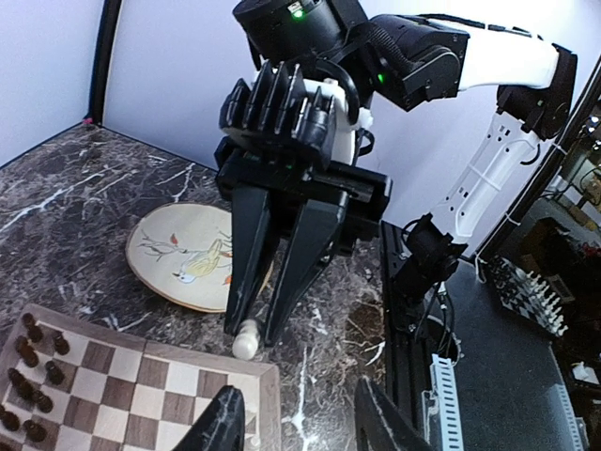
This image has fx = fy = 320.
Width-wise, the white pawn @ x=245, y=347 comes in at 1.1 cm.
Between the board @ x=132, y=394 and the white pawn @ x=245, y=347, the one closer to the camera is the white pawn.
